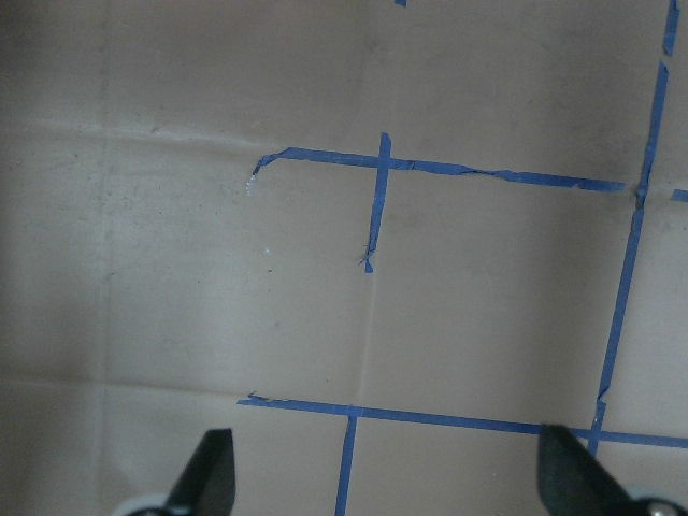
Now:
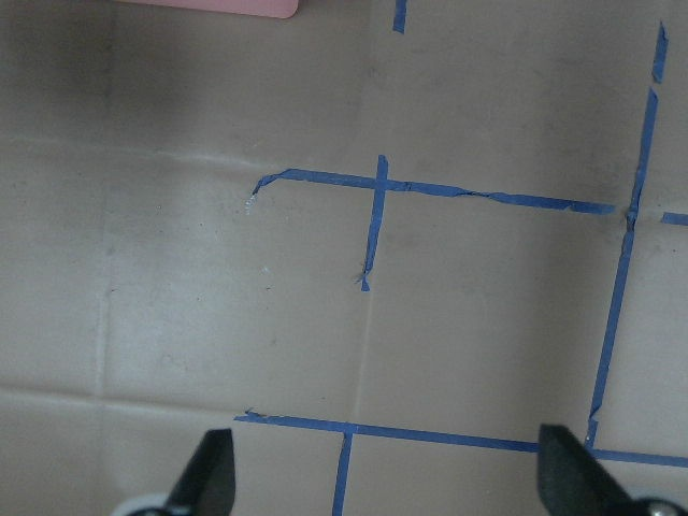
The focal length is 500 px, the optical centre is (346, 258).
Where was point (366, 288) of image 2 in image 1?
[369, 270]
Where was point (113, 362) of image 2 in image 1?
[114, 347]
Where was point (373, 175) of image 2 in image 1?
[376, 154]
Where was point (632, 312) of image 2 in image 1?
[641, 292]
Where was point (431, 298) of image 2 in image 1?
[436, 279]
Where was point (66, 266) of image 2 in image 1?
[64, 249]
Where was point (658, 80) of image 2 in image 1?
[668, 52]
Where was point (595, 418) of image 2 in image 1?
[603, 400]
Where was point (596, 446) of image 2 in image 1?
[604, 428]
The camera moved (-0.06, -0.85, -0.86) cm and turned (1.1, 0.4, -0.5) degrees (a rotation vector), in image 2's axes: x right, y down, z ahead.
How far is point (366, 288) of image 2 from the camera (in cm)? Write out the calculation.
Match in image 1: (369, 270)
Lens distortion: small
Corrected for the turn = (369, 270) rotated by (-1.1, -0.4, 0.5) degrees = (365, 280)
Shift in y = 280 - 288 = -8 px, too small to triangulate
Estimated depth ≈ 47.8 cm
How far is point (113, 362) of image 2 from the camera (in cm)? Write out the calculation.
Match in image 1: (114, 347)
Lens distortion: small
Corrected for the turn = (114, 347) rotated by (-1.1, -0.4, 0.5) degrees = (108, 355)
Shift in y = 355 - 362 = -7 px, too small to triangulate
Estimated depth ≈ 48.6 cm
